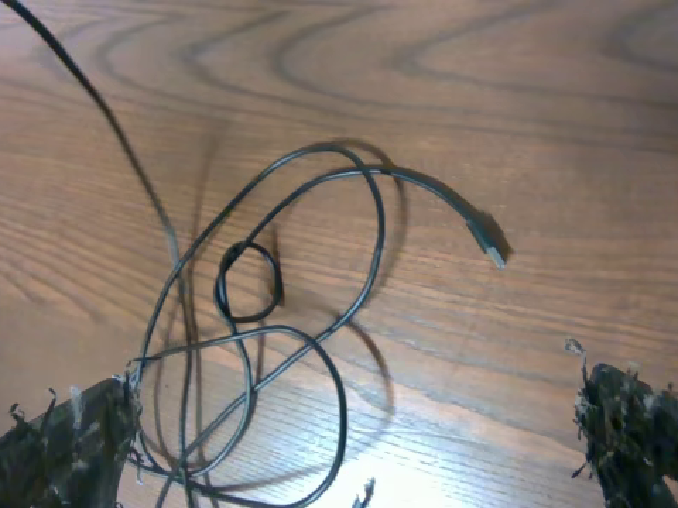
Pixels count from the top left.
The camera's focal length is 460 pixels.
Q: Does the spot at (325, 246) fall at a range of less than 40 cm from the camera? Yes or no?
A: yes
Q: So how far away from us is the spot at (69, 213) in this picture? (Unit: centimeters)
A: 43.8 cm
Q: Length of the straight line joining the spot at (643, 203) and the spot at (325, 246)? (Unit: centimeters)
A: 19.9 cm
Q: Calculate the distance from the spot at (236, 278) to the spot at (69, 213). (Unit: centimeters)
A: 20.4 cm
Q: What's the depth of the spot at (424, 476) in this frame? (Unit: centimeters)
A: 28.5 cm
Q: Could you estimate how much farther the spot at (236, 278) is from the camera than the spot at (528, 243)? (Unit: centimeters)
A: 7.8 cm
